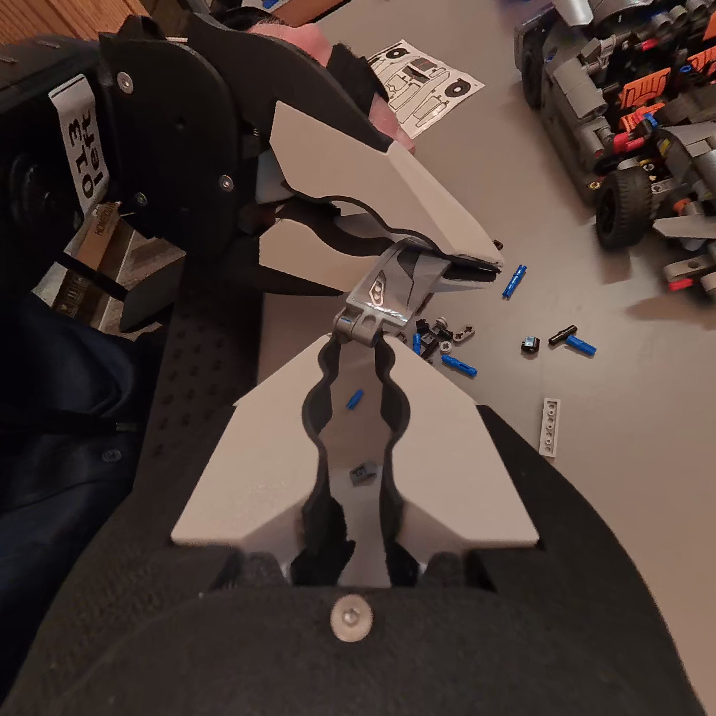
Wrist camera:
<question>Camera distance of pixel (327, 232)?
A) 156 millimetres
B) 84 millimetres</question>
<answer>A</answer>
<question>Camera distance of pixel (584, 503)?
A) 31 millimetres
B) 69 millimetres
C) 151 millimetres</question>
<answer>B</answer>
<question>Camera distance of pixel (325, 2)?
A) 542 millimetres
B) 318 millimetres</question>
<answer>A</answer>
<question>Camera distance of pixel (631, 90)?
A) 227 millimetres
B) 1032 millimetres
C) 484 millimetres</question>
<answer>A</answer>
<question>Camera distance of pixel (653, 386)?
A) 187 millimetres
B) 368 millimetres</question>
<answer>A</answer>
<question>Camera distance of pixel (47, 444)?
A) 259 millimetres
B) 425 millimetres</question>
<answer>A</answer>
